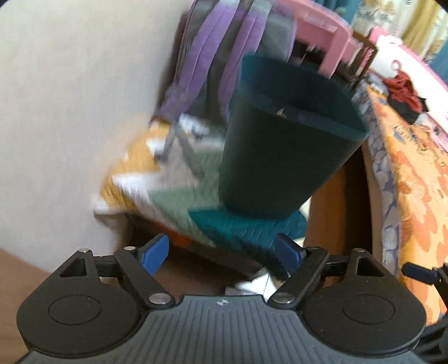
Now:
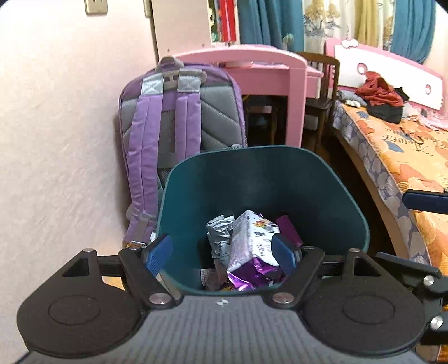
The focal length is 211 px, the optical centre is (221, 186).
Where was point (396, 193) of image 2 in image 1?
[388, 171]
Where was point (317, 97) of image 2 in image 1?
[348, 64]
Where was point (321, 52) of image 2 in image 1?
[365, 35]
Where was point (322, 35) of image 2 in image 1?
[372, 22]
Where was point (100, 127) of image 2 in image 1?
[170, 18]
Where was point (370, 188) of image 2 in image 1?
[366, 160]
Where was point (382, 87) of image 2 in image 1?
[408, 88]
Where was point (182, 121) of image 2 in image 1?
[245, 34]
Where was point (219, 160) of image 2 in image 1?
[273, 66]
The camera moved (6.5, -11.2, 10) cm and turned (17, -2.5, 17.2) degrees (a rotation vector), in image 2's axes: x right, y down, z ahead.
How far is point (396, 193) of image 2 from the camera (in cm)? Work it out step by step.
In image 1: (388, 171)
Lens distortion: too large to triangulate
Depth ≈ 63.8 cm
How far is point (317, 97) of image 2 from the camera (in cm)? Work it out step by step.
In image 1: (348, 64)
Lens distortion: too large to triangulate
Depth ≈ 61.6 cm
